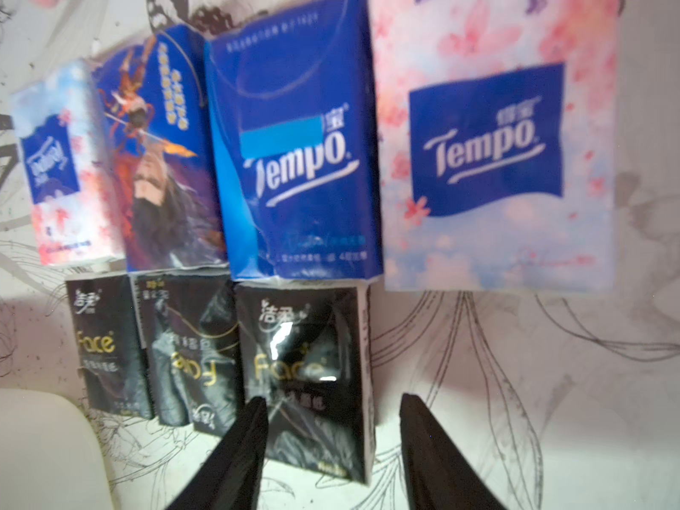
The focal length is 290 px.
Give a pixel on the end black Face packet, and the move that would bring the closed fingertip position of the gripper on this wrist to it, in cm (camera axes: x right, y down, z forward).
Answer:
(309, 352), offset (-0.9, -1.9, -0.1)

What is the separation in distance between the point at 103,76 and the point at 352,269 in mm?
111

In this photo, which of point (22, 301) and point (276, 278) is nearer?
point (276, 278)

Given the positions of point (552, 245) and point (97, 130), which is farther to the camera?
point (97, 130)

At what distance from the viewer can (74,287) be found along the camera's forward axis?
5.25 inches

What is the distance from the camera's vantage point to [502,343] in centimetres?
9.8

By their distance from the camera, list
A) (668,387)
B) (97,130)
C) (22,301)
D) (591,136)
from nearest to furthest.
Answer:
(591,136), (668,387), (97,130), (22,301)

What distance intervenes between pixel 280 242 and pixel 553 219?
70mm

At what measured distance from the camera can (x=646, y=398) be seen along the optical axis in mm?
88

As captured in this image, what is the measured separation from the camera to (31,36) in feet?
0.50

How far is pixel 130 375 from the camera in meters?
0.13

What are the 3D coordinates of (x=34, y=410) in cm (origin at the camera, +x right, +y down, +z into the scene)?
(-17.6, 8.3, 16.2)

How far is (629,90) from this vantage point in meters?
0.08

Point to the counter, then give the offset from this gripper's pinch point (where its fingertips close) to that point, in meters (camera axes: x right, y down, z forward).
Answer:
(595, 375), offset (0.081, -0.014, -0.005)

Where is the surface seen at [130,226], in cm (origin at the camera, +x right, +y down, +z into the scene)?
(-7.9, -1.0, 10.6)

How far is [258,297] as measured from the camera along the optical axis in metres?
0.10

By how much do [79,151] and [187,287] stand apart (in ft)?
0.22

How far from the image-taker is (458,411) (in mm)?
105

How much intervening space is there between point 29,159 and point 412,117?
159 millimetres
